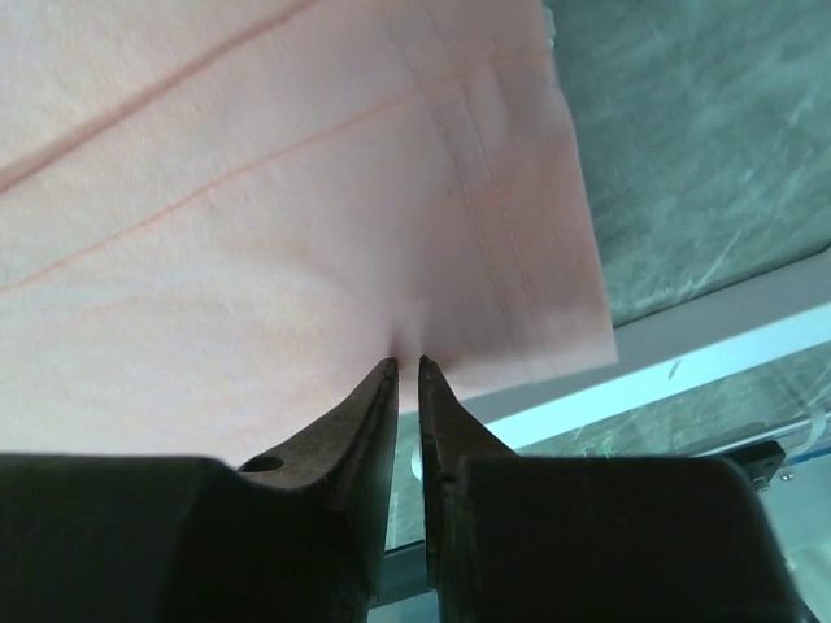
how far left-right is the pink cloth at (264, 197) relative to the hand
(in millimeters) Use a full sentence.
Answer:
The horizontal offset in the image from the tool tip to the pink cloth at (264, 197) is 32 millimeters to the left.
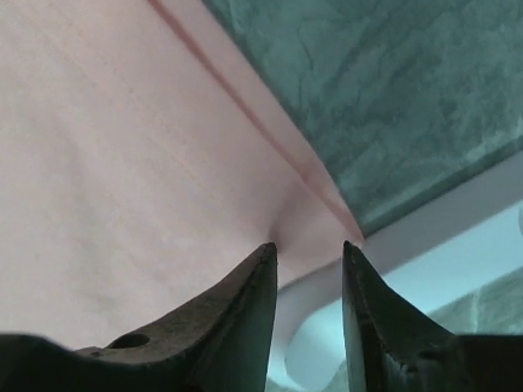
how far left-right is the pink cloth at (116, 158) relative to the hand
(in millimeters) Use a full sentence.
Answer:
The horizontal offset in the image from the tool tip to the pink cloth at (116, 158) is 53 millimeters to the left.
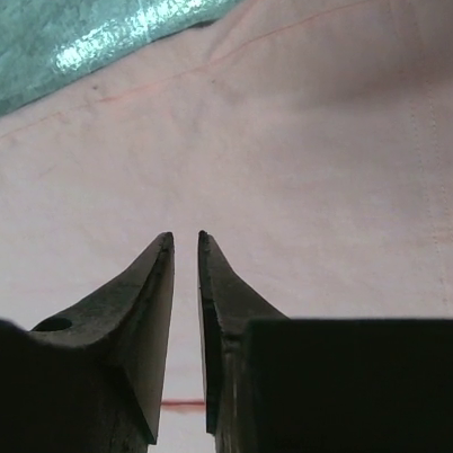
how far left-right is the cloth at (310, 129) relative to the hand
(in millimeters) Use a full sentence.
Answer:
The horizontal offset in the image from the tool tip to the cloth at (310, 129) is 50 millimeters to the right.
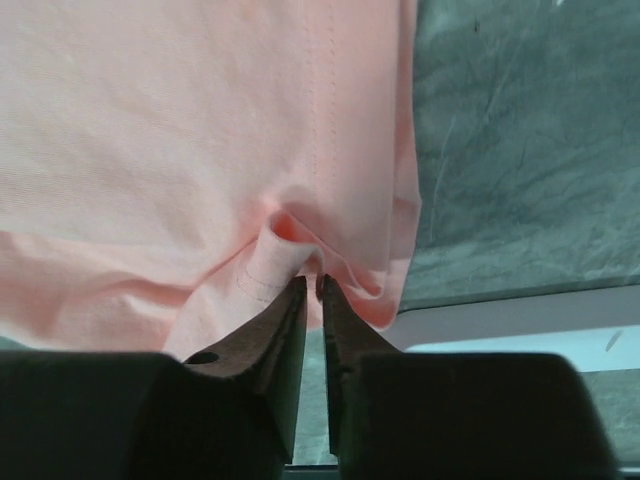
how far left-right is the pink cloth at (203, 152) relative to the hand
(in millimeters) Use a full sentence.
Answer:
The horizontal offset in the image from the tool tip to the pink cloth at (203, 152) is 35 millimeters to the left.
